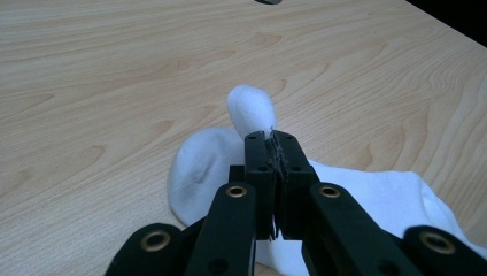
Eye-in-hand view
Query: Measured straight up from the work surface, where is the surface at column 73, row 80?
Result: 0 millimetres
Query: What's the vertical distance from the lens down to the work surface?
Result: 155 millimetres
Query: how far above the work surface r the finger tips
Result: 61 millimetres
